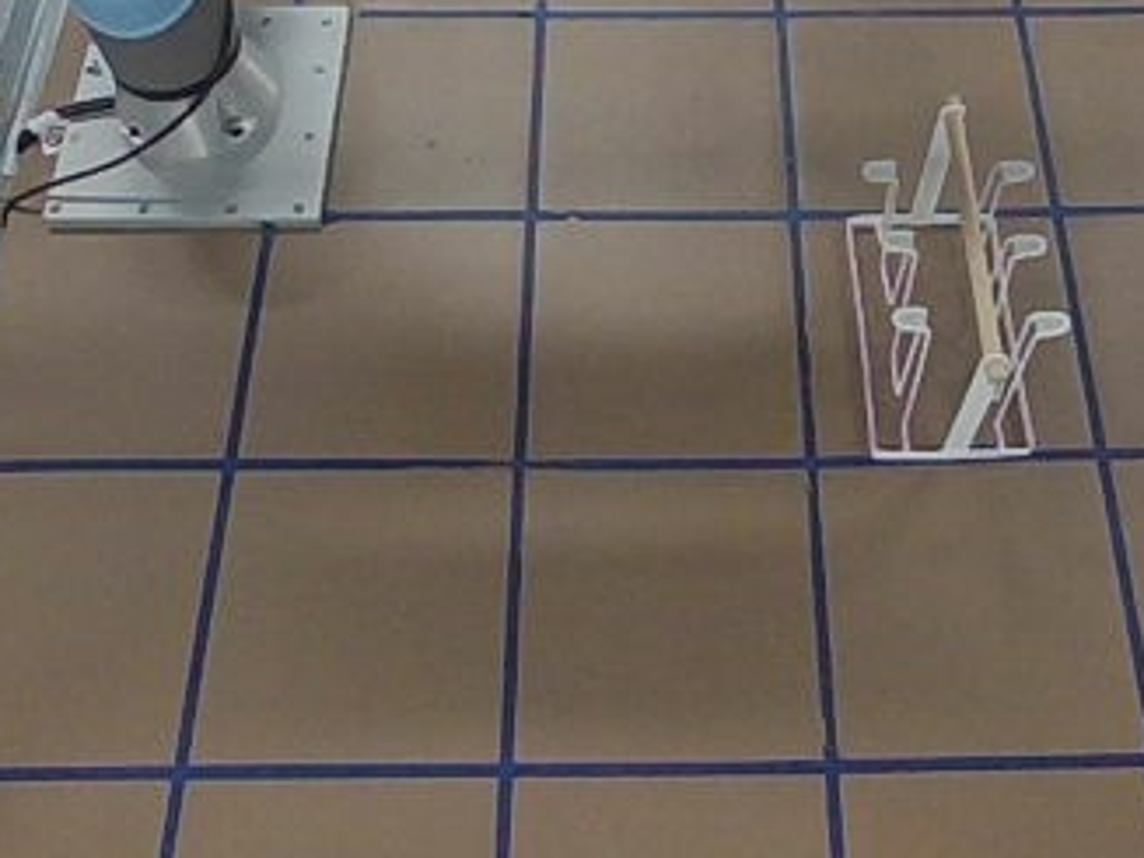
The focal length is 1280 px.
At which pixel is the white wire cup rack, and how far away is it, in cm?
(946, 344), 111.2 cm
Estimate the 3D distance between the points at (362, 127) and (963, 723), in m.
0.75
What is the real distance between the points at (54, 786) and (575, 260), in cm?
57.6
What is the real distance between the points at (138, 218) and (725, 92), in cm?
56.3
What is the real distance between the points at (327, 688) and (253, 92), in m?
0.53
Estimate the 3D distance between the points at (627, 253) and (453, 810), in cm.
48.5
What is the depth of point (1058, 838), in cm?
91.9
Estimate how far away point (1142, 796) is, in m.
0.93
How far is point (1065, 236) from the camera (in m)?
1.17
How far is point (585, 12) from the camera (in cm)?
130.6
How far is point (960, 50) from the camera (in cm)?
127.1
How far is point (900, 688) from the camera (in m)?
0.97
